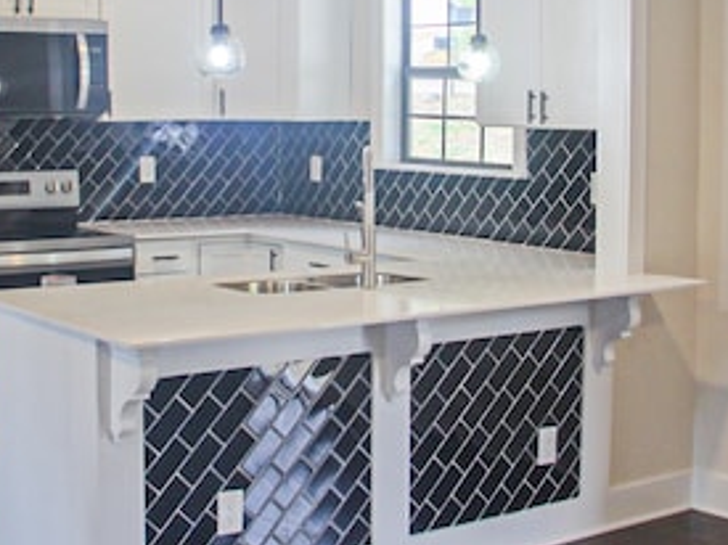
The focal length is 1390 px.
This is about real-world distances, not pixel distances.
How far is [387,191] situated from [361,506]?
238 cm

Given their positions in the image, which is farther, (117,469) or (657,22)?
(657,22)

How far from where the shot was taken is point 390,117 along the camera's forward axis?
20.7 feet

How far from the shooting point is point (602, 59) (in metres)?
4.90

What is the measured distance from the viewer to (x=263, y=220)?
670cm

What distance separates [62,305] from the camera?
403cm

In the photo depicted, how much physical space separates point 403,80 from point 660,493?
2256mm

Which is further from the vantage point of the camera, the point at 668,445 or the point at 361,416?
the point at 668,445

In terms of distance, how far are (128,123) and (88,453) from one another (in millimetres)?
3041

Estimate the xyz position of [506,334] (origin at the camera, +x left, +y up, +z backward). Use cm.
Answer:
(-46, -20, -456)

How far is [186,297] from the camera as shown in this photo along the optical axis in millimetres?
4196

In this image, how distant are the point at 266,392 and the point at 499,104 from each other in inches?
68.4

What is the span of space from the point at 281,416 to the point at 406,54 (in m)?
2.72

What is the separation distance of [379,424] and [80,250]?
212cm

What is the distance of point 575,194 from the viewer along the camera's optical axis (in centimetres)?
544

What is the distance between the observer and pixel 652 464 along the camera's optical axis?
5084 millimetres

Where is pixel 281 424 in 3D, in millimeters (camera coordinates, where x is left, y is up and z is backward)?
(239, -438, -4054)

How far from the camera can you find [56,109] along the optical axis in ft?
19.6

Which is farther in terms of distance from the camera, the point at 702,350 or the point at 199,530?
the point at 702,350

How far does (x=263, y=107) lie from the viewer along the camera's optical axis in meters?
6.47

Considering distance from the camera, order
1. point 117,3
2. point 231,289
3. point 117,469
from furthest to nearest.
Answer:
point 117,3 > point 231,289 > point 117,469

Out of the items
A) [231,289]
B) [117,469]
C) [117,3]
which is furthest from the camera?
[117,3]

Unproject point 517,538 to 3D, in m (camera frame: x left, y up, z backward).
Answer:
(-0.50, -0.87, -4.65)
